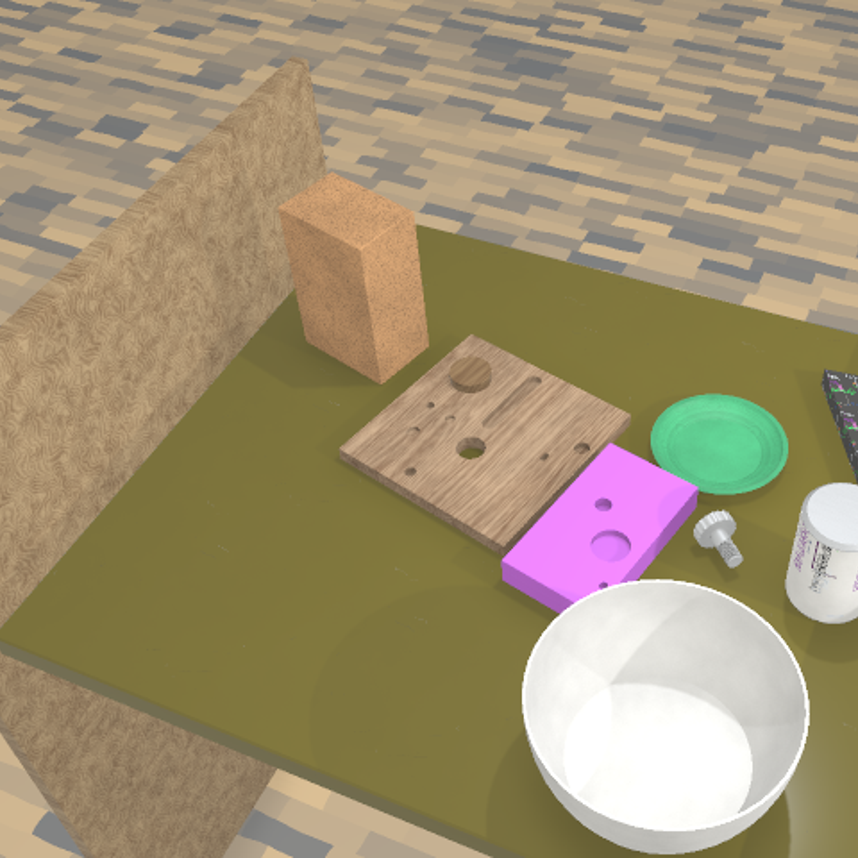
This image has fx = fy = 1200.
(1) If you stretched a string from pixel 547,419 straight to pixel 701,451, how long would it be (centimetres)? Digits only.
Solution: 15.6
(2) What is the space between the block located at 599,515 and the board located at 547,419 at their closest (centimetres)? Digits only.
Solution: 1.2
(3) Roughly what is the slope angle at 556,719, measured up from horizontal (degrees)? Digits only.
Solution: 63
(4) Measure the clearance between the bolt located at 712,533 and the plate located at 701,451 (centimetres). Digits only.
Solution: 3.3
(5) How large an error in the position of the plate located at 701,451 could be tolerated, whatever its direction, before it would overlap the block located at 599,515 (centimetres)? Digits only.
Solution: 0.6
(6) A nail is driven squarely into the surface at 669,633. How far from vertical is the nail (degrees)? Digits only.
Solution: 70
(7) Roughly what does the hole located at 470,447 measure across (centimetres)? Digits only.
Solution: 3.0
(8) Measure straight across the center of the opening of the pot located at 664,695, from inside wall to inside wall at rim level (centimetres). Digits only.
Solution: 20.7
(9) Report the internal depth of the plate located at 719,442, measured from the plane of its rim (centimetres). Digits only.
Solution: 1.1
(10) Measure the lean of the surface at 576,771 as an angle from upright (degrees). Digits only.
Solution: 89
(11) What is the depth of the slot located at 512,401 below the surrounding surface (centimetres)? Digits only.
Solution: 0.8
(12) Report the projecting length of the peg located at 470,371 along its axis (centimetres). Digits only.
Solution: 1.1
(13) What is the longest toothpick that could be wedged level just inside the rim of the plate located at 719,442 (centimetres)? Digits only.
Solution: 12.5
